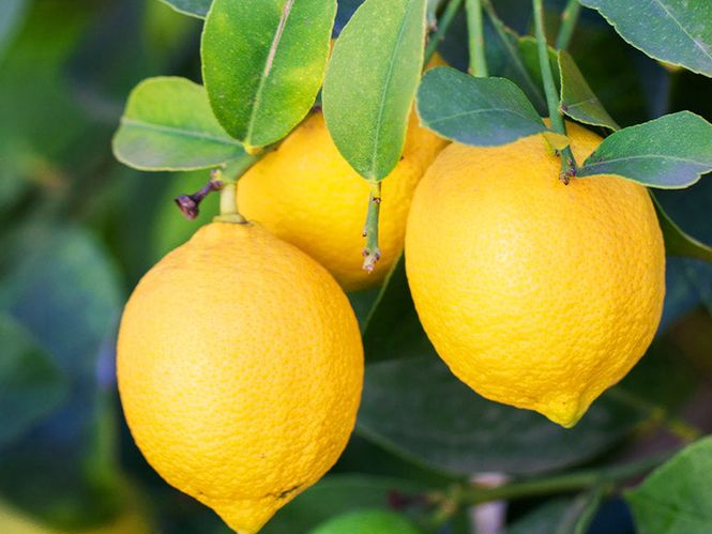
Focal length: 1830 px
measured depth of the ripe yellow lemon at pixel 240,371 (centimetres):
44.4
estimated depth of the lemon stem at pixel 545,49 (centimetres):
46.5
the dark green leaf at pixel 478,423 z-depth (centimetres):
62.8
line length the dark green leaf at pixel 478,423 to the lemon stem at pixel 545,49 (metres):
0.201
